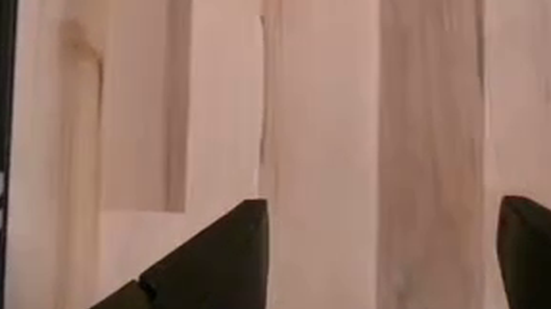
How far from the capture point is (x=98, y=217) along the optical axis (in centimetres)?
30.4

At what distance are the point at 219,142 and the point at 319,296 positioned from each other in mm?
81

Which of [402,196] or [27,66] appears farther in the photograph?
[27,66]

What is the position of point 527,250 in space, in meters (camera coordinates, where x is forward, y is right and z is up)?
(0.090, 0.037, -0.014)

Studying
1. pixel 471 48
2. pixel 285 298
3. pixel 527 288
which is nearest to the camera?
pixel 527 288

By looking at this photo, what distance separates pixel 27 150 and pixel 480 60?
220 mm

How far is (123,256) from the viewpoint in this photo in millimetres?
300

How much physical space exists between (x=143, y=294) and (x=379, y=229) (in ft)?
0.658

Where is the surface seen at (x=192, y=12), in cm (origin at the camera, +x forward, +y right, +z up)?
(29.1, -3.8, 6.7)

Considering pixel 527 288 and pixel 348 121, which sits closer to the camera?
pixel 527 288

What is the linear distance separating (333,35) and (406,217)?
0.085 metres

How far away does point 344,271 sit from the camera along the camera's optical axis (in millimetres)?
268

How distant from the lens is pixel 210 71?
0.288 m

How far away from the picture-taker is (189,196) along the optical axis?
0.290m

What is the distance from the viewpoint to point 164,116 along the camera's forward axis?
0.295m

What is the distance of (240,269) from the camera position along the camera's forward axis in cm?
8.5

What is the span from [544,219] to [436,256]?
171 mm

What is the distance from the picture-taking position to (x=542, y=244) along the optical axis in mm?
85

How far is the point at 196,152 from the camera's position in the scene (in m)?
0.290

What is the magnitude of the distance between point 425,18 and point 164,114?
0.127 metres

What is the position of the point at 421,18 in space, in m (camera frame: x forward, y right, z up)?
(0.259, 0.063, 0.058)

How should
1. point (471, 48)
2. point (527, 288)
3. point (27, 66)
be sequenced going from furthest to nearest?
point (27, 66)
point (471, 48)
point (527, 288)
